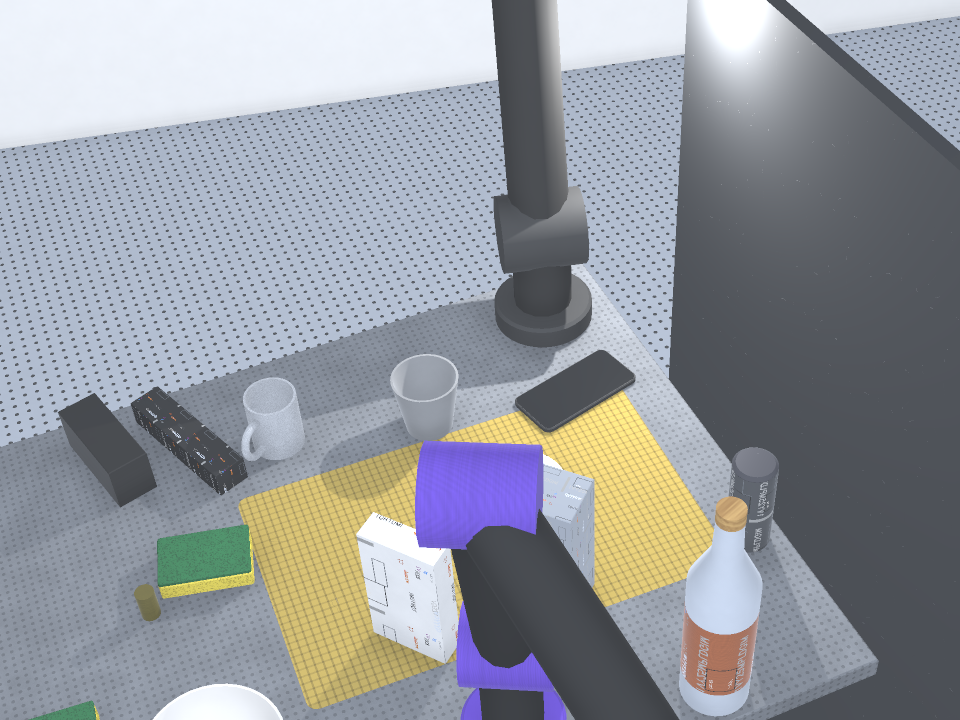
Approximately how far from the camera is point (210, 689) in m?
1.555

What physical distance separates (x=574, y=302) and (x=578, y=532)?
51.1 cm

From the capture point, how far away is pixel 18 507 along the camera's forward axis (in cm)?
183.2

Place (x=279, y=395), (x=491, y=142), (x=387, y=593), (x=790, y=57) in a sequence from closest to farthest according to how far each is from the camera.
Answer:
(x=387, y=593) → (x=790, y=57) → (x=279, y=395) → (x=491, y=142)

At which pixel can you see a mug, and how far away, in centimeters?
[272, 420], 181.5 centimeters

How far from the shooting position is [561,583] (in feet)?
3.601

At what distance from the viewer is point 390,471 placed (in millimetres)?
1841

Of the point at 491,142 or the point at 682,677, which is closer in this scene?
the point at 682,677

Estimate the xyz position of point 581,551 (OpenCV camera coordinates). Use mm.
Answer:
(112, 211, 1599)

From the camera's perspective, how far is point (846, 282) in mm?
1738

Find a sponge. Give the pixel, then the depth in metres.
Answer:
[205, 561], 1.715 metres

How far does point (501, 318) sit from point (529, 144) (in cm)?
27.4

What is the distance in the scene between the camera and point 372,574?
1.579 m

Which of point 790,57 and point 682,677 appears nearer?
point 682,677

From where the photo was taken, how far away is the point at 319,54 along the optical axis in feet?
13.008

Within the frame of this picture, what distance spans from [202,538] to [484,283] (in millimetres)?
1821

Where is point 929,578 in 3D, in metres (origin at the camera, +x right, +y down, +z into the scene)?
(0.550, 0.267, 1.771)

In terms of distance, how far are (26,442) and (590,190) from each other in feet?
6.845

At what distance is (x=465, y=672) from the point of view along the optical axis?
55.55 inches
